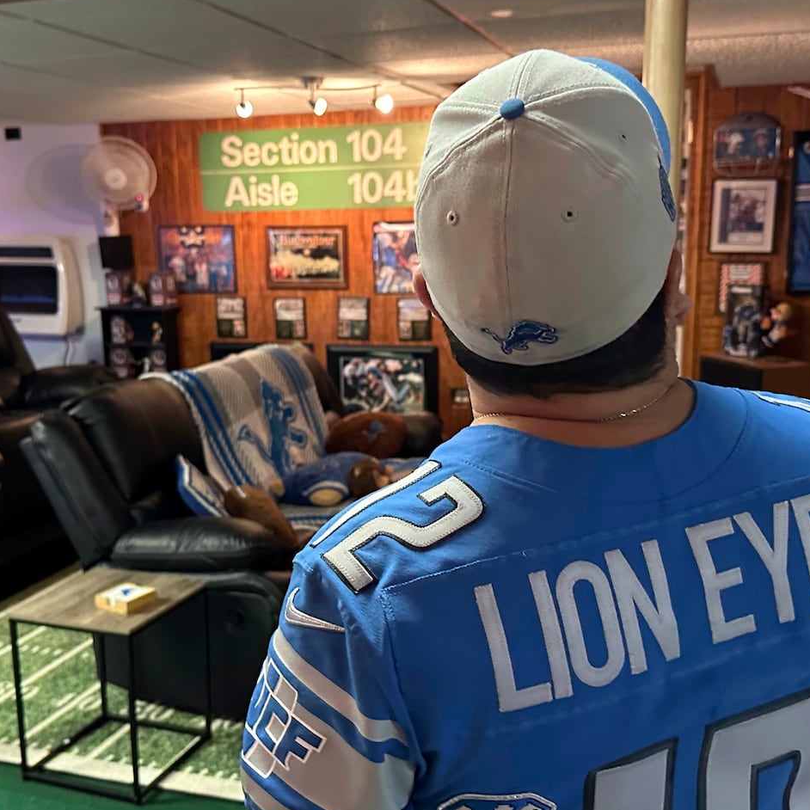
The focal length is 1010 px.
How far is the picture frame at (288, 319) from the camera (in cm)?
705.1
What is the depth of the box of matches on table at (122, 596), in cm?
286.5
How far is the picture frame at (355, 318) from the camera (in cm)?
689.5
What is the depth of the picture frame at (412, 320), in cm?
672.7
